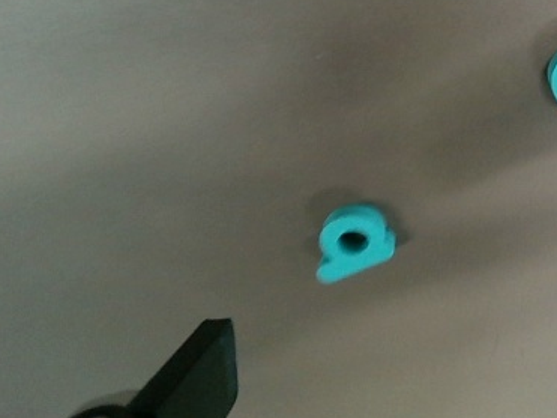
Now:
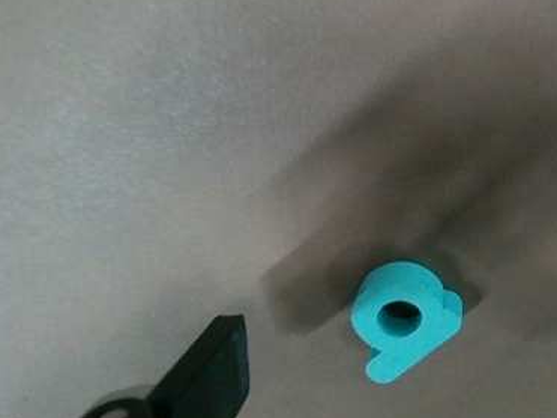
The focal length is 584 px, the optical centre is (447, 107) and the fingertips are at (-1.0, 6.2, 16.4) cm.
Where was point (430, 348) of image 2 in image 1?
[368, 264]
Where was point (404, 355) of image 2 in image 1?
[348, 266]
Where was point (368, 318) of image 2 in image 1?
[330, 239]
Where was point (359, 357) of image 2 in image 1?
[311, 262]
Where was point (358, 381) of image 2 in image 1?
[307, 278]
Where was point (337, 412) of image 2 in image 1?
[282, 297]
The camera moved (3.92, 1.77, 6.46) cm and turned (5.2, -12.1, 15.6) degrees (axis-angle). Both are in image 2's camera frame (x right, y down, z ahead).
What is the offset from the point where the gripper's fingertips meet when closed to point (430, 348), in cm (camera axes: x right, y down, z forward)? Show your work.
In image 1: (368, 264)
Lens distortion: small
Without the rotation = (368, 264) rotated by (-5.2, 12.1, -15.6) degrees = (544, 321)
Shift in x = 544 - 430 = 114 px
Pixels from centre = 544 - 447 = 97 px
Depth = (focal length * move right - pixels from centre * move ahead) / shift = (584 * 3.92 - 97 * 6.46) / 114 = (2289.28 - 626.62) / 114 = 1662.66 / 114 = 14.6 cm
Right of the camera = (x - centre x) * depth / focal length = (430 - 447) * 14.6 / 584 = -0.4 cm
Down from the camera = (y - centre y) * depth / focal length = (348 - 107) * 14.6 / 584 = 6.0 cm
Offset = (right, down, depth) - fingertips = (-0.4, 6.0, 14.6) - (-1.0, 6.2, 16.4) = (0.6, -0.2, -1.8) cm
Between the fingers? yes
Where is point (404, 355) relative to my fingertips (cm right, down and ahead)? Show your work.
In image 1: (348, 266)
Lens distortion: small
Without the rotation = (348, 266) rotated by (-5.2, 12.1, -15.6) degrees = (525, 328)
Shift in x = 525 - 404 = 121 px
Pixels from centre = 525 - 447 = 78 px
Depth = (focal length * move right - pixels from centre * move ahead) / shift = (584 * 3.92 - 78 * 6.46) / 121 = (2289.28 - 503.88) / 121 = 1785.4 / 121 = 14.8 cm
Right of the camera = (x - centre x) * depth / focal length = (404 - 447) * 14.8 / 584 = -1.1 cm
Down from the camera = (y - centre y) * depth / focal length = (355 - 107) * 14.8 / 584 = 6.3 cm
Offset = (right, down, depth) - fingertips = (-1.1, 6.3, 14.8) - (-1.0, 6.2, 16.4) = (-0.1, 0.1, -1.6) cm
Between the fingers? yes
